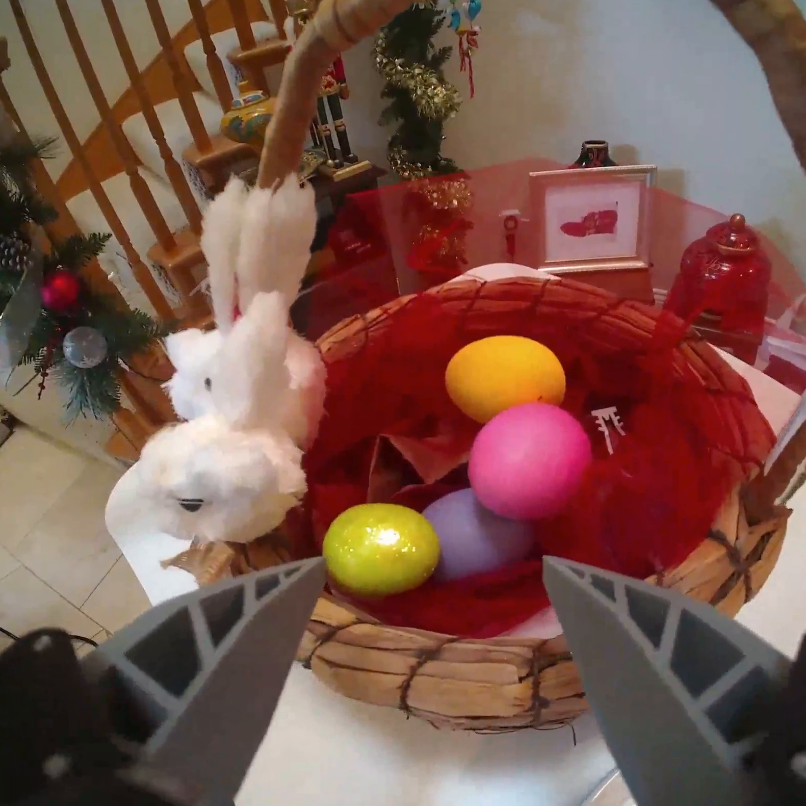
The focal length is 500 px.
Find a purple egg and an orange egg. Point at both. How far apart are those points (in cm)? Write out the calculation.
Purple egg: pixel (476, 536), depth ≈ 18.5 cm
Orange egg: pixel (503, 376), depth ≈ 19.9 cm
Offset across the image ≈ 6.3 cm
Depth offset = 19.9 − 18.5 = 1.4 cm
Straight-line distance = √(offset across the image² + depth offset²) = √(6.3² + 1.4²) = 6.5 cm
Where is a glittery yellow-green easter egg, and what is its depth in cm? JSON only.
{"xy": [381, 549], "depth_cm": 17.3}
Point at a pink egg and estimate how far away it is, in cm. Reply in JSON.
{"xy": [527, 458], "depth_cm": 15.4}
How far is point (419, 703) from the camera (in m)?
0.15
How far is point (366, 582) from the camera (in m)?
0.17
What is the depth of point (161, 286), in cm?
128.0
